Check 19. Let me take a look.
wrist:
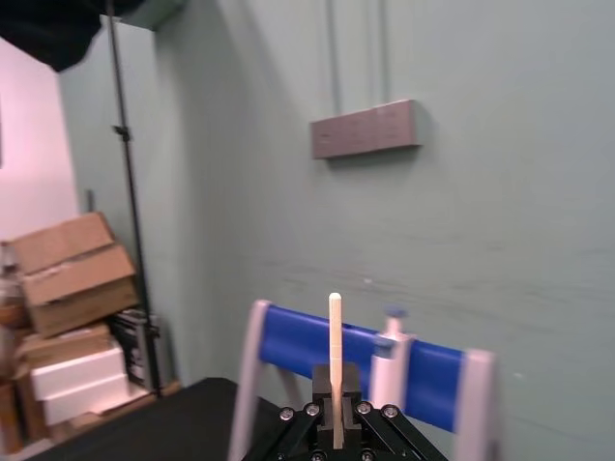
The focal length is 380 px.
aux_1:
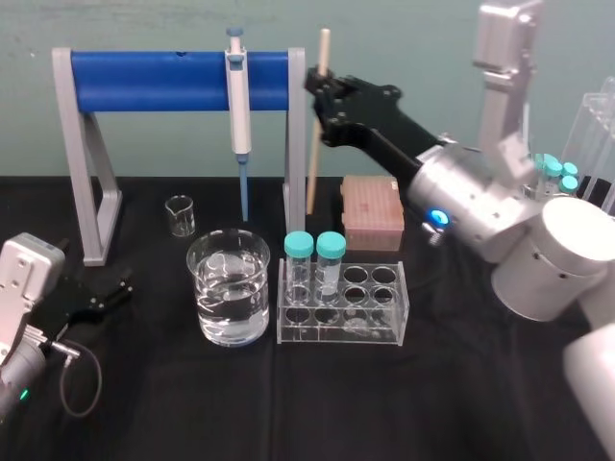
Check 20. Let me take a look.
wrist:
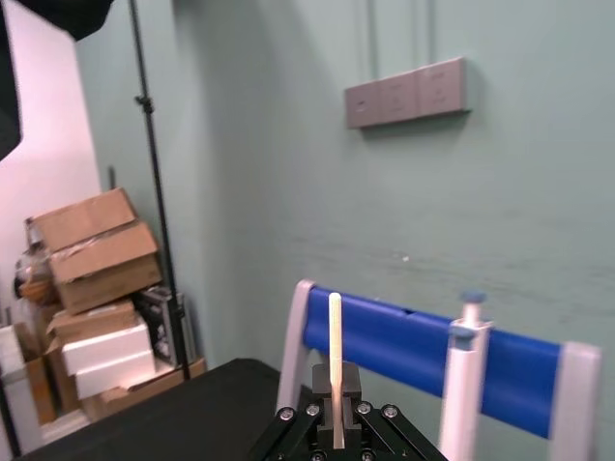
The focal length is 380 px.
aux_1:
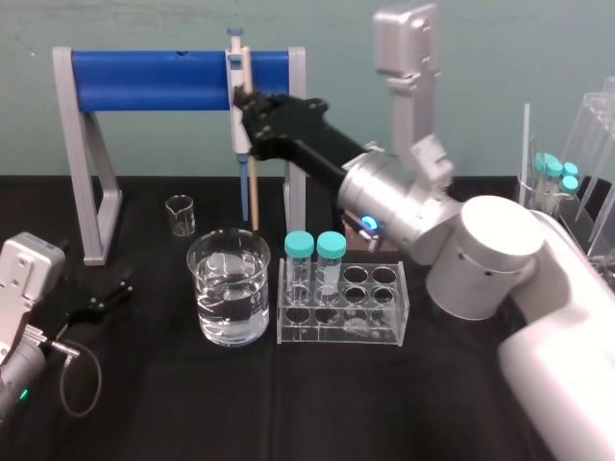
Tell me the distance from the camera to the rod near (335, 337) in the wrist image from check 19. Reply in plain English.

The camera is separated from the rod near (335, 337) in the wrist image from check 19 by 156 millimeters.

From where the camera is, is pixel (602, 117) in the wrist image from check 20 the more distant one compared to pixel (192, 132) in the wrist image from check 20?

No

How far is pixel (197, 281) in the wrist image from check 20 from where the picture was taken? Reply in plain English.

Looking through the camera, pixel (197, 281) in the wrist image from check 20 is about 1597 millimeters away.

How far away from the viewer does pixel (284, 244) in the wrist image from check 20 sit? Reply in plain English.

Measured from the camera, pixel (284, 244) in the wrist image from check 20 is 1132 millimeters away.

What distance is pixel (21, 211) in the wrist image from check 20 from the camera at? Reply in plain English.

Pixel (21, 211) in the wrist image from check 20 appears at a camera distance of 2116 millimeters.

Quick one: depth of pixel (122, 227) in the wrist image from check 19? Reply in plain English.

Along the camera's viewing axis, pixel (122, 227) in the wrist image from check 19 is 1918 millimeters out.

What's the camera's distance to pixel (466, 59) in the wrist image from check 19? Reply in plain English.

The distance between the lens and pixel (466, 59) in the wrist image from check 19 is 675 millimeters.

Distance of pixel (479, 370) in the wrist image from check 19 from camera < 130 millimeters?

No

